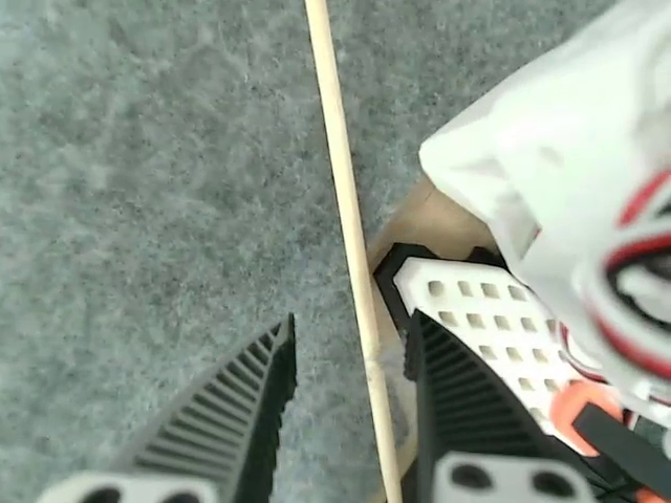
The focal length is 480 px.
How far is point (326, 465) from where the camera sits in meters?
0.15

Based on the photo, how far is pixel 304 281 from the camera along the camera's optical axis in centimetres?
13.1

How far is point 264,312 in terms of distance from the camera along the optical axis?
0.13 meters

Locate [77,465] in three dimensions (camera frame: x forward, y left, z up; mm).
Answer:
(139, 72, -64)

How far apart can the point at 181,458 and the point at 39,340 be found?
7.0cm

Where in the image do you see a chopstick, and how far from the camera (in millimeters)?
(333, 157), 120 millimeters

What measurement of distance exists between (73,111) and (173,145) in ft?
0.08

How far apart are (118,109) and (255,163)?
0.04 meters

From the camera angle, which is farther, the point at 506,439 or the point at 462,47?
the point at 462,47

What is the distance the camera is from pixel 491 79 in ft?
0.40

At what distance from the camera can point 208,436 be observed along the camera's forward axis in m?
0.09

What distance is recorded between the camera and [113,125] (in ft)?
0.38

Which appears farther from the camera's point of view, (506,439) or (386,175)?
(386,175)

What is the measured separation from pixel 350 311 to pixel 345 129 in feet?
0.17

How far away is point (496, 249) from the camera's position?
149mm

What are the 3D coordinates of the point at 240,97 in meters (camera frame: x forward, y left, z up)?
(0.117, 0.021, 0.036)

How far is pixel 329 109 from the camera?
4.60 inches

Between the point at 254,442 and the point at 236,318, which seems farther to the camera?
the point at 236,318
